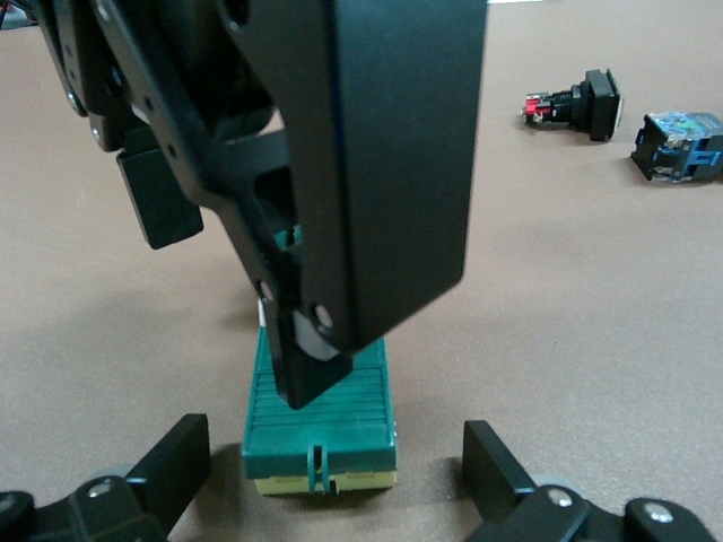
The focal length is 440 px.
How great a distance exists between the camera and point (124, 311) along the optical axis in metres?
0.201

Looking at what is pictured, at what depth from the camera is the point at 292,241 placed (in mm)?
126

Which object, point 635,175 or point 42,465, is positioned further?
point 635,175

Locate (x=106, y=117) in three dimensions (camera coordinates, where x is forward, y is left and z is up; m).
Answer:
(0.131, 0.078, 0.048)

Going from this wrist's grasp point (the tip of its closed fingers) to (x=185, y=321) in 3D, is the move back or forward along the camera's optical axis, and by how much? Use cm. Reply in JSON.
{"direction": "forward", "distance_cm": 3.1}

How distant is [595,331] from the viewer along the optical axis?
0.605 feet

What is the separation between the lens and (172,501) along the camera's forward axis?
0.397 feet

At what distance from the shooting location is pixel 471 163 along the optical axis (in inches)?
3.23

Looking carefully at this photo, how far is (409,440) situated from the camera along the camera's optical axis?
151mm

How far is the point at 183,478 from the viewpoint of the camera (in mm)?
129

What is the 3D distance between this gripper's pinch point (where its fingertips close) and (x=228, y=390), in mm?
46

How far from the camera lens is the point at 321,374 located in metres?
0.117

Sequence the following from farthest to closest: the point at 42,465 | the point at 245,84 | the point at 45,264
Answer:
the point at 45,264 > the point at 42,465 > the point at 245,84

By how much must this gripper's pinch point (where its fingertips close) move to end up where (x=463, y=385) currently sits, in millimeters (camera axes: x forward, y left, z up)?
(3, -48, 20)

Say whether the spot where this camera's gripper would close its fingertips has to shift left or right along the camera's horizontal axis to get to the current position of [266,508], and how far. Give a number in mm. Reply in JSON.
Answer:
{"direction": "left", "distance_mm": 21}

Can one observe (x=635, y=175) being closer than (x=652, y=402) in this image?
No

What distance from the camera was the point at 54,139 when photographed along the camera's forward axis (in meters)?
0.336

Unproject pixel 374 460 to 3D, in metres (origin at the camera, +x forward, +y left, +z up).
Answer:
(0.122, -0.003, -0.052)

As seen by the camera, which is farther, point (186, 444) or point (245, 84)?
point (186, 444)

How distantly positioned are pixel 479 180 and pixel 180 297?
0.618ft

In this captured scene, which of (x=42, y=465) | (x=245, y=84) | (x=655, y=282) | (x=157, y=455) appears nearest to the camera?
(x=245, y=84)

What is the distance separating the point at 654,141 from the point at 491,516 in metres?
0.267

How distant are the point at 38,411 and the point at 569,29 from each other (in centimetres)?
61.4

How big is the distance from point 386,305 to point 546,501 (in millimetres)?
62

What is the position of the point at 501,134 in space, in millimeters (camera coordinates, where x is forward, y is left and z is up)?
(321, -100, 104)

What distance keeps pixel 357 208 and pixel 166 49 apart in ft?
0.178

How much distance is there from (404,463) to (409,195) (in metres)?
0.103
